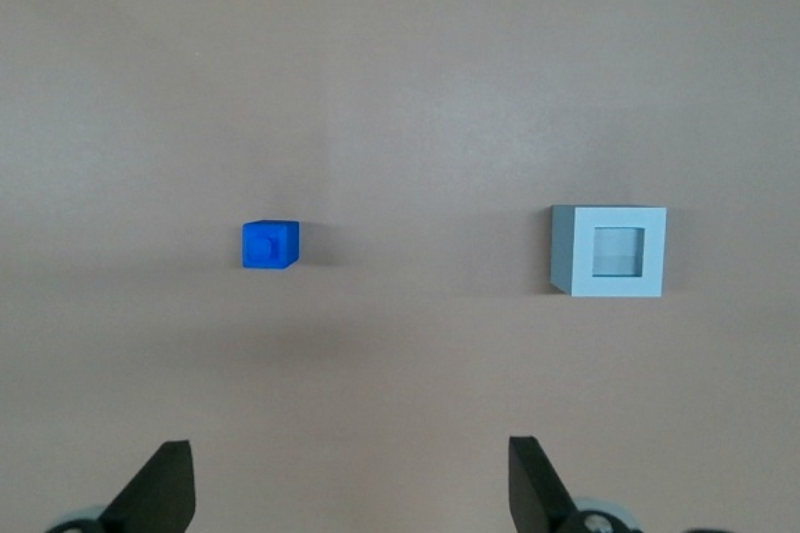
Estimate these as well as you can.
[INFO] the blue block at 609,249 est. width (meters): 0.11
